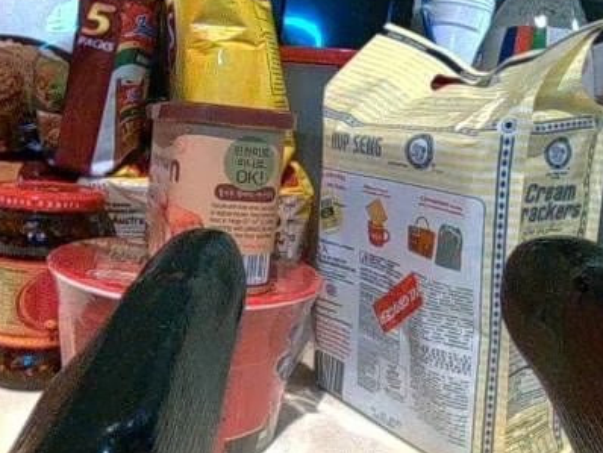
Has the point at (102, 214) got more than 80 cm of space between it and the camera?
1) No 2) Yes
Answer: 1
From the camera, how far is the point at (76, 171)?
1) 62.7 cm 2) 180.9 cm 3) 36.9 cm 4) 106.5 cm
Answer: 3
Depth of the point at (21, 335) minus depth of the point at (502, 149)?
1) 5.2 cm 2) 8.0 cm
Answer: 2
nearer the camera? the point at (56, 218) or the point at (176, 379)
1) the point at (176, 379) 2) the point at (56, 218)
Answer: 1
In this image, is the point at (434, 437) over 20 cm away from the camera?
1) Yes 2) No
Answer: 1
